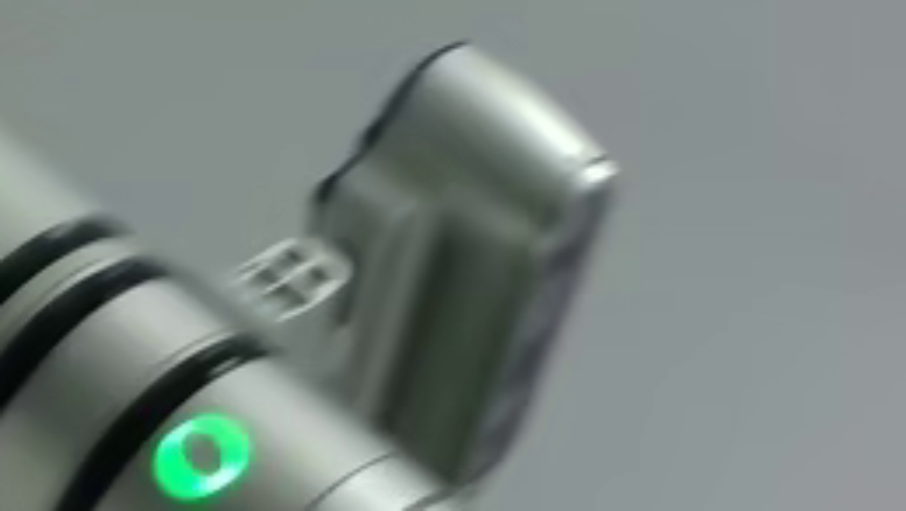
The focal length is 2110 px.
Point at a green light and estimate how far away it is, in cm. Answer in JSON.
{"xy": [208, 453], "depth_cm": 23.7}
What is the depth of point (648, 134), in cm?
78.7
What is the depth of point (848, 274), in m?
0.87
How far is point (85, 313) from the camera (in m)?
0.24
